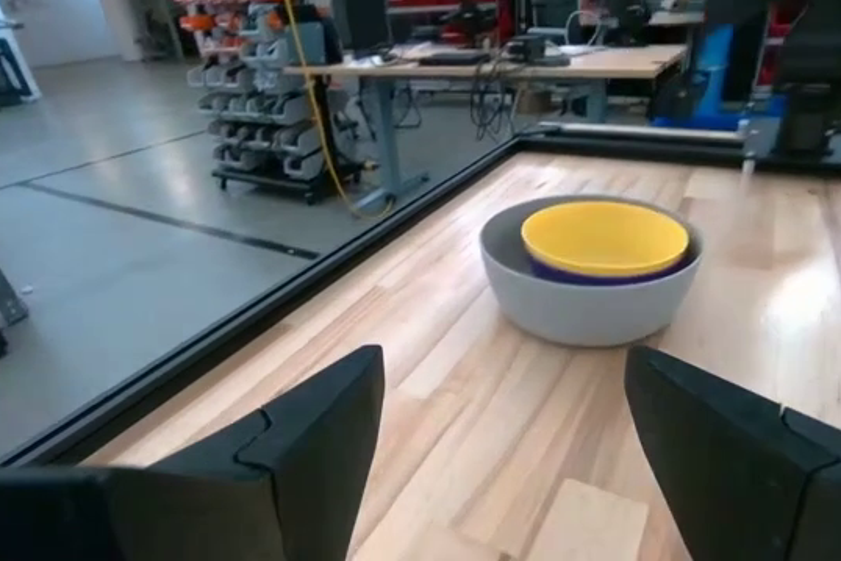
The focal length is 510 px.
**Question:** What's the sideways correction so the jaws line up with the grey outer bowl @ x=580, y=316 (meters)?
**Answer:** 0.066 meters right.

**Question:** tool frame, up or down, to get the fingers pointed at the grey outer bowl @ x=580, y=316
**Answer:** Move down.

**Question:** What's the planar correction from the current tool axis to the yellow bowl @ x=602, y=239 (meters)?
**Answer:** It's 0.099 meters right and 0.047 meters down.

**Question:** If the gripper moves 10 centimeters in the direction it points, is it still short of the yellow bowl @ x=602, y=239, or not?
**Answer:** Yes

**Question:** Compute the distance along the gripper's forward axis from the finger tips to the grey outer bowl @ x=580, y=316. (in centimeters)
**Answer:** Estimated 20.6 centimeters.

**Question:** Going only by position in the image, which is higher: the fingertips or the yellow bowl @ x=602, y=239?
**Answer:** The yellow bowl @ x=602, y=239 is higher in the image.

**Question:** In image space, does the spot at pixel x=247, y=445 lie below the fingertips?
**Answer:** Yes.

